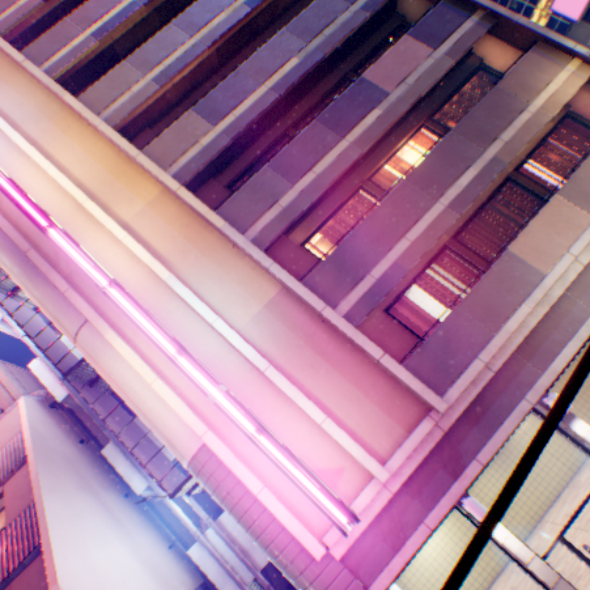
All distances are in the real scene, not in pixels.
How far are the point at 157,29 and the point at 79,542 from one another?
17.2m

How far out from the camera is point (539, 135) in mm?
13335

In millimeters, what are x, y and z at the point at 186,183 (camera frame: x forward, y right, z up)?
(12037, -3045, 3031)

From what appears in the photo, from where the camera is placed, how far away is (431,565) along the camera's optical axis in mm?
14106

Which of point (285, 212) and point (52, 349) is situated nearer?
point (285, 212)

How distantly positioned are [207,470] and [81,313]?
198 inches

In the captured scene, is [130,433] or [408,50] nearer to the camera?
[130,433]

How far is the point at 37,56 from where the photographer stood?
14.4 metres

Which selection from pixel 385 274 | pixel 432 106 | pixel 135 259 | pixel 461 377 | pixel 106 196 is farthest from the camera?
pixel 432 106

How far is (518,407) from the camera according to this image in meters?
9.10

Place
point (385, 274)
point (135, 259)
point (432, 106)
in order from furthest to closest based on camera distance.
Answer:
point (432, 106) > point (135, 259) > point (385, 274)

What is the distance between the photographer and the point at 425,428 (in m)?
8.86

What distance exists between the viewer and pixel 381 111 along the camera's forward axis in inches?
487

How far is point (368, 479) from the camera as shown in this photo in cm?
867

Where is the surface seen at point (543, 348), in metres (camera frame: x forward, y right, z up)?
(9.59, 5.66, -1.27)

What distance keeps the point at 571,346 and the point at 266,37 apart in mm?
14037

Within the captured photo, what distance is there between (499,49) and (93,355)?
15.1 meters

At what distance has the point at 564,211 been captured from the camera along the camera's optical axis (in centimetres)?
1071

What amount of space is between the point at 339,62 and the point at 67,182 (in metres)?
9.63

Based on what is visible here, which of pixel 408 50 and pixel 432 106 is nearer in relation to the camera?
pixel 408 50

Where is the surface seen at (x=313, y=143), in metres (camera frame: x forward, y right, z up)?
(12.13, 0.49, 4.12)

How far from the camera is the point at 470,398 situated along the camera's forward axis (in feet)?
30.0

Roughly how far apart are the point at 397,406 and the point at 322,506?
313 cm
